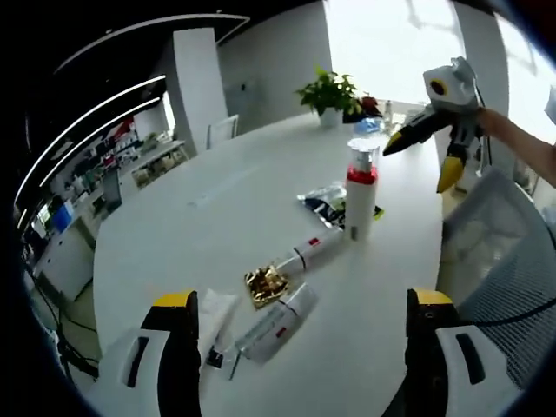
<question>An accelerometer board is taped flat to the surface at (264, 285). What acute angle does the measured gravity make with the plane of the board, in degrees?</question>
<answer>88</answer>
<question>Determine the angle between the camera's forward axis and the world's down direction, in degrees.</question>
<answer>55</answer>
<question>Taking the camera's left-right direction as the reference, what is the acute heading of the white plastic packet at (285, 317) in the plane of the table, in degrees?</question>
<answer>45</answer>
